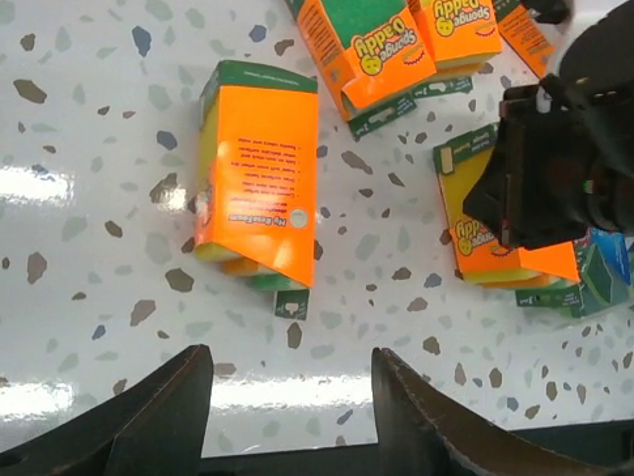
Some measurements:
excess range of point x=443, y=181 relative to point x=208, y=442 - 8 centimetres
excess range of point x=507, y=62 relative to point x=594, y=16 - 27 centimetres
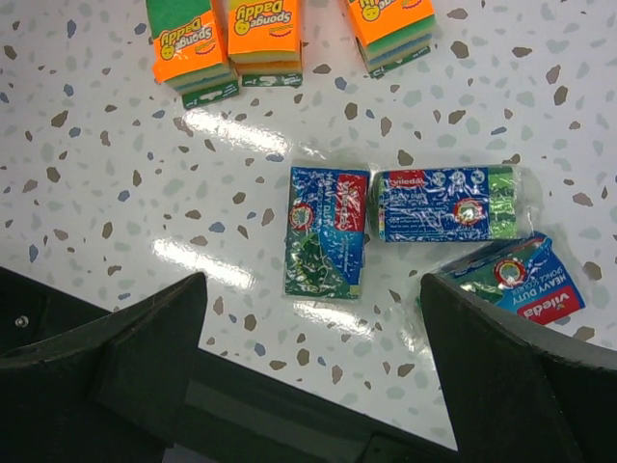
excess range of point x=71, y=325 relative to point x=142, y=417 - 35 centimetres
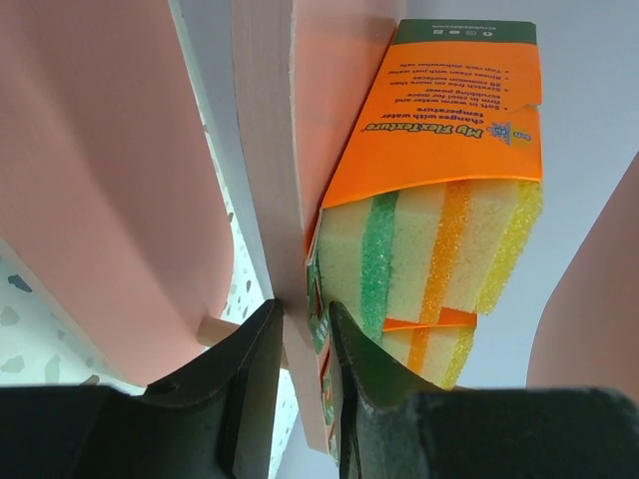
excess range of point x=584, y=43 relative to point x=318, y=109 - 15 centimetres
